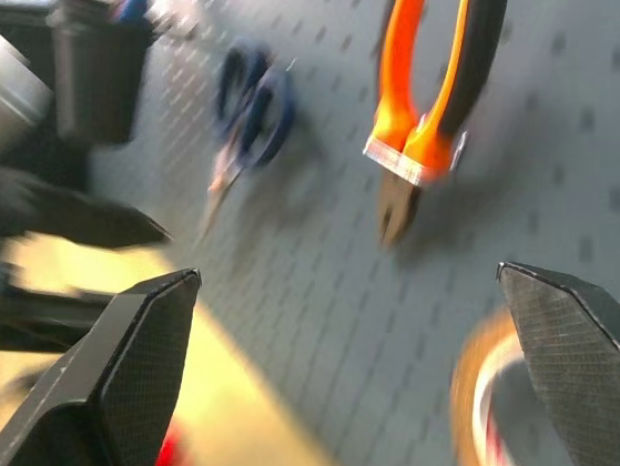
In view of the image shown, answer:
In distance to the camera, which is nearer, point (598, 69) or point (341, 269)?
point (598, 69)

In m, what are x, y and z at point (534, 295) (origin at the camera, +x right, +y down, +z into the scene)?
(0.047, 0.013, 0.092)

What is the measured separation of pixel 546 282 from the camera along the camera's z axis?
8.7cm

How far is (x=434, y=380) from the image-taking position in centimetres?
25.2

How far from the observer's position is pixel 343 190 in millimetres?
285

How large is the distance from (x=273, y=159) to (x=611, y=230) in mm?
222

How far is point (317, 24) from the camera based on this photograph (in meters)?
0.282

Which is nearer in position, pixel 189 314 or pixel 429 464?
pixel 189 314

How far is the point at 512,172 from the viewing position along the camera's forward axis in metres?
0.200

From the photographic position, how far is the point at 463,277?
0.229 m

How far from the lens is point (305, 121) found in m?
0.300

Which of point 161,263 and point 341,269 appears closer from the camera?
point 341,269

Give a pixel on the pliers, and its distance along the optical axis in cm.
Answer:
[430,147], 19.1 cm

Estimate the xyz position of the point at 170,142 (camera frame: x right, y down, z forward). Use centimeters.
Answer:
(-15.0, -9.7, 46.8)

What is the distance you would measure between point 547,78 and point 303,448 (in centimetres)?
30.9

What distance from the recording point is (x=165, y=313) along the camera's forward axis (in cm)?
8.5

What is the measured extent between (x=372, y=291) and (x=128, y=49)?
230 millimetres

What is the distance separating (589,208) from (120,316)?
0.601 ft
